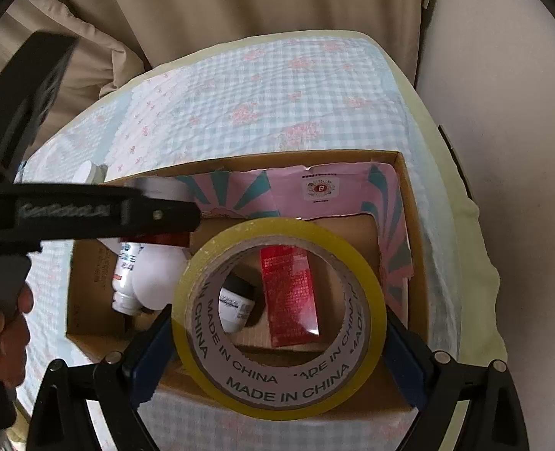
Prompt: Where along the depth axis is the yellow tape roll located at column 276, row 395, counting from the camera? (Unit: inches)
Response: 3.5 in

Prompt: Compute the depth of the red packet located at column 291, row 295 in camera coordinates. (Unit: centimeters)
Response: 17.4 cm

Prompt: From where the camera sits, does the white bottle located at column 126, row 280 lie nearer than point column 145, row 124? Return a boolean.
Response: True

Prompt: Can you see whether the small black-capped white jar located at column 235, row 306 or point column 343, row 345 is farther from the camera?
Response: The small black-capped white jar located at column 235, row 306

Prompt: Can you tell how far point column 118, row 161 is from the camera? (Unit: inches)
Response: 14.0 in

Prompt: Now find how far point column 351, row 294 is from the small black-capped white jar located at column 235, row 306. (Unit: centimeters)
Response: 10.6 cm

